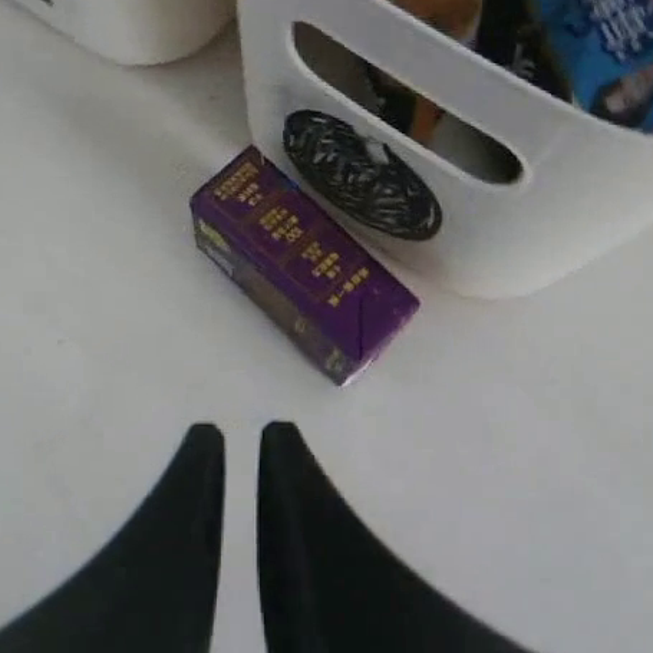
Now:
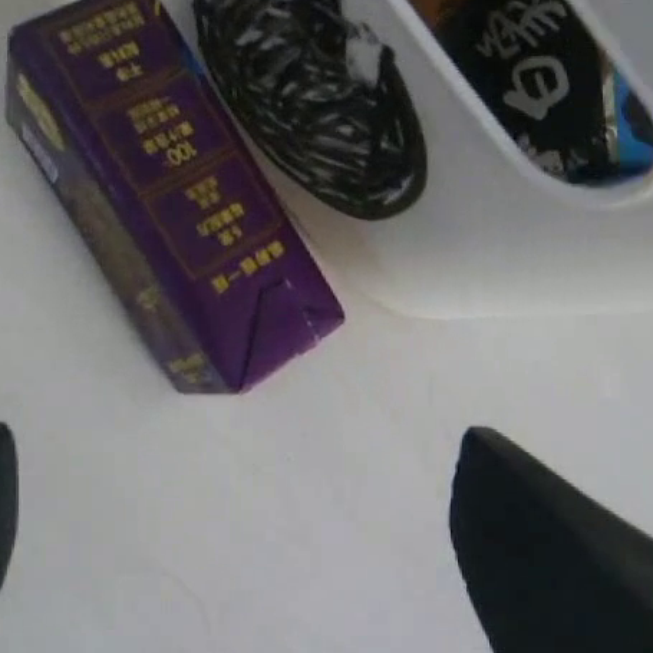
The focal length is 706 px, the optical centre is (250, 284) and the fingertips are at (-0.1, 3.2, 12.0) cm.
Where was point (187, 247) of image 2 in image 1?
[309, 285]
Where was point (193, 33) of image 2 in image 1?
[288, 164]
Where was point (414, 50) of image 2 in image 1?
[396, 141]
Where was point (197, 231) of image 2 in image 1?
[313, 275]
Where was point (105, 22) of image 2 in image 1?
[236, 177]
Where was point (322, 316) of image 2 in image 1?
[404, 306]
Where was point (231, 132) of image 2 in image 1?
[322, 213]
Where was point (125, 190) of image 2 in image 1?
[268, 263]
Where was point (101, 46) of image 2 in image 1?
[237, 191]
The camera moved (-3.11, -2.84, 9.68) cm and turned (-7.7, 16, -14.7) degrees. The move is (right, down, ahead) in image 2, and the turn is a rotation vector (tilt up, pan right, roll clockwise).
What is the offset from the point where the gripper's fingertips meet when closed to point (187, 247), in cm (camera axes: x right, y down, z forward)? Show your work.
Match in image 1: (309, 285)
Lens distortion: small
Corrected for the turn = (309, 285) rotated by (7.7, -16, 14.7) degrees = (122, 179)
Disparity in y = 179 − 247 = -68 px
Pixels from centre = 179 − 284 = -105 px
Depth = (focal length × move down − pixels from centre × move ahead) / disparity = (706 × (-2.84) − (-105) × 9.68) / (-68) = (-2005.04 − (-1016.4)) / (-68) = -988.64 / (-68) = 14.5 cm
Right of the camera = (x − centre x) × depth / focal length = (187 − 250) × 14.5 / 706 = -1.3 cm
Down from the camera = (y − centre y) × depth / focal length = (247 − 284) × 14.5 / 706 = -0.8 cm
From the fingertips = (right, down, depth) − fingertips = (-1.3, -0.8, 14.5) − (-0.1, 3.2, 12.0) = (-1.2, -4.0, 2.5) cm
If I closed now, would that point be between the fingertips? no
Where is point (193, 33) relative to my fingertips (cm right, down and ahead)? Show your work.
Match in image 1: (288, 164)
Lens distortion: small
Corrected for the turn = (288, 164) rotated by (7.7, -16, 14.7) degrees = (132, 49)
Disparity in x = 132 − 193 = -61 px
Pixels from centre = 132 − 250 = -118 px
Depth = (focal length × move right − pixels from centre × move ahead) / disparity = (706 × (-3.11) − (-118) × 9.68) / (-61) = (-2195.66 − (-1142.24)) / (-61) = -1053.42 / (-61) = 17.3 cm
Right of the camera = (x − centre x) × depth / focal length = (193 − 250) × 17.3 / 706 = -1.4 cm
Down from the camera = (y − centre y) × depth / focal length = (33 − 284) × 17.3 / 706 = -6.2 cm
From the fingertips = (right, down, depth) − fingertips = (-1.4, -6.2, 17.3) − (-0.1, 3.2, 12.0) = (-1.3, -9.4, 5.3) cm
If I closed now, would that point be between the fingertips? no
